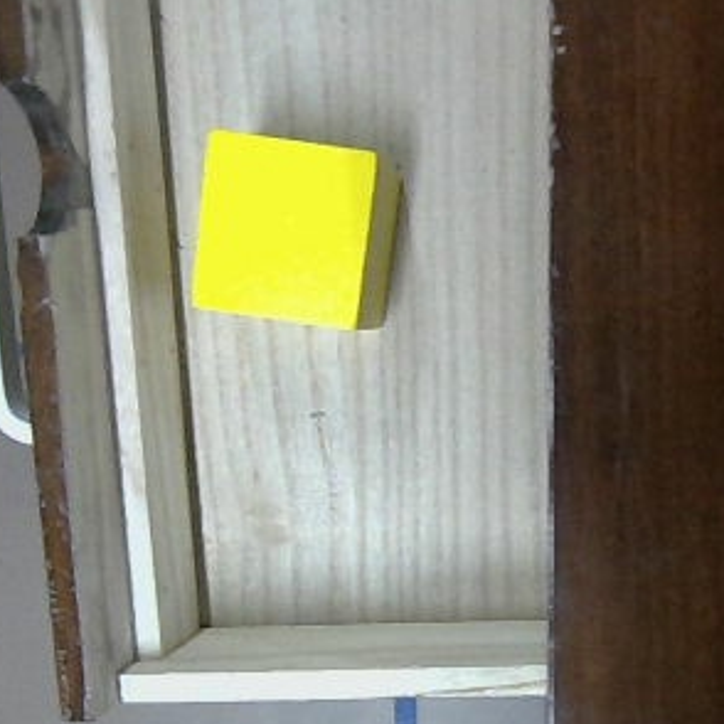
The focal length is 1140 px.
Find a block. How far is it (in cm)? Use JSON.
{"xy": [296, 225], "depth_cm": 32.4}
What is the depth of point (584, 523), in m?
0.297
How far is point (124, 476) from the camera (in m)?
0.351
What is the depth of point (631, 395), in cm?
29.0
